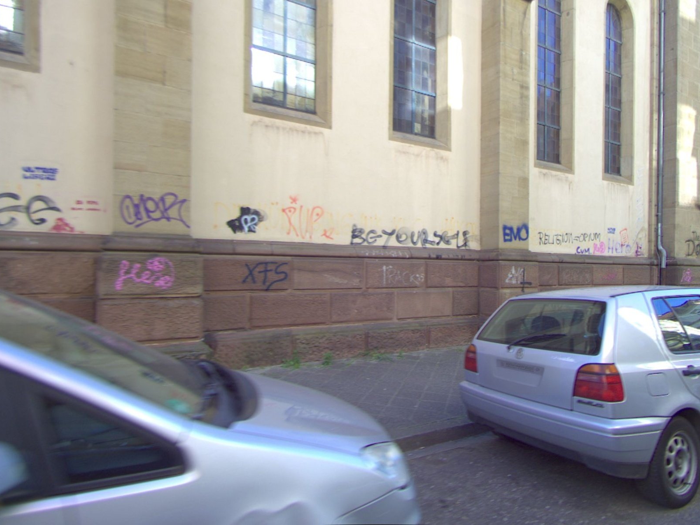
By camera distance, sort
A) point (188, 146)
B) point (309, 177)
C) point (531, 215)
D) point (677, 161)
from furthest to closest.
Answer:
point (677, 161)
point (531, 215)
point (309, 177)
point (188, 146)

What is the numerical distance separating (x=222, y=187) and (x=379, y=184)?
2512 mm

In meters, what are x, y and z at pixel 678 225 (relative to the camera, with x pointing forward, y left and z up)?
(10.74, -8.62, 0.93)

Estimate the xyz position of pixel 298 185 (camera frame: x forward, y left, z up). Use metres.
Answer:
(6.52, 0.76, 1.11)

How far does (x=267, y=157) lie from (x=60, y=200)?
2.52 m

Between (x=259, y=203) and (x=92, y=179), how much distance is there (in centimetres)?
199

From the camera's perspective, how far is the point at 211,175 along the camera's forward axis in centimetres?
596

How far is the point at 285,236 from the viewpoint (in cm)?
645

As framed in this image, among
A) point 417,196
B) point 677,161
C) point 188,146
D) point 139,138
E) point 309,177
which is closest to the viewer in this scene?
point 139,138

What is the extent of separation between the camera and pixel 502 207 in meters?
7.78

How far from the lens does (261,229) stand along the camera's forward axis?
6306 millimetres

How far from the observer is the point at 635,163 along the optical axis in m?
10.7

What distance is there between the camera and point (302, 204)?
657 centimetres

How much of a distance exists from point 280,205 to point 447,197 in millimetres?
3180

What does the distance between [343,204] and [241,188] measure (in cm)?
157

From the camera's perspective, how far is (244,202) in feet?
20.3

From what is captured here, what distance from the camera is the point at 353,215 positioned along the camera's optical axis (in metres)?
6.93

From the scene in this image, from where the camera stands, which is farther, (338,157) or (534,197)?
(534,197)

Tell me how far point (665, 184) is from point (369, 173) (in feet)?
28.4

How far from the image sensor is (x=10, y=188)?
5018mm

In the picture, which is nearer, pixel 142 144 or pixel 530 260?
pixel 142 144

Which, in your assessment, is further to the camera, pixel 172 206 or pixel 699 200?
pixel 699 200

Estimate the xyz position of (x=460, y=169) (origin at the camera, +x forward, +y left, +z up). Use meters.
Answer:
(7.98, -2.07, 1.67)
